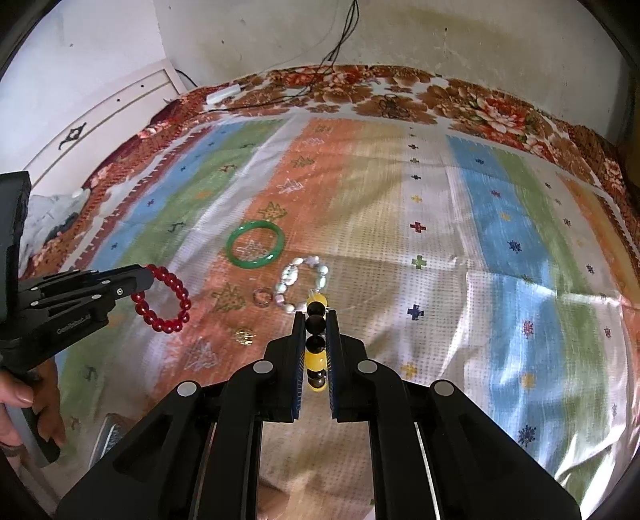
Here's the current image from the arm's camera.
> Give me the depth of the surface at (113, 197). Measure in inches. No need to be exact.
17 inches
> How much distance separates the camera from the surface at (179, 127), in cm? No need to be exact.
64 centimeters
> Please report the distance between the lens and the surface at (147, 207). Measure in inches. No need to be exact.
15 inches
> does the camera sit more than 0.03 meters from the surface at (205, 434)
yes
